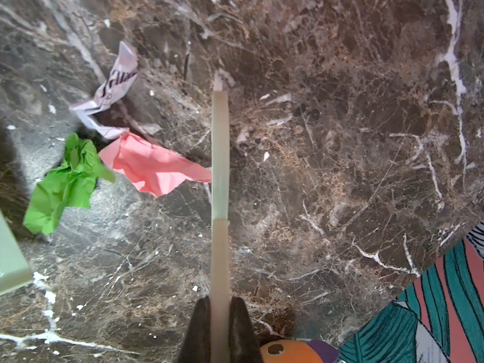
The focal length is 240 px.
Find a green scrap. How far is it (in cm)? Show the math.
Location: (66, 188)
Endpoints: (43, 233), (96, 150)
Size in the image = sqrt((96 - 43)^2 + (233 - 150)^2) = 98 px
Physical size ≈ 7.0 cm
Distance from the camera = focal length * physical size / size in the image = 240 * 7.0 / 98 = 17.1 cm
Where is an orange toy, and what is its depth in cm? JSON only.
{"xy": [292, 360], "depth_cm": 29.2}
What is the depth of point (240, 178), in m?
0.223
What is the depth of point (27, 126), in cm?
16.4
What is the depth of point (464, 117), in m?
0.262
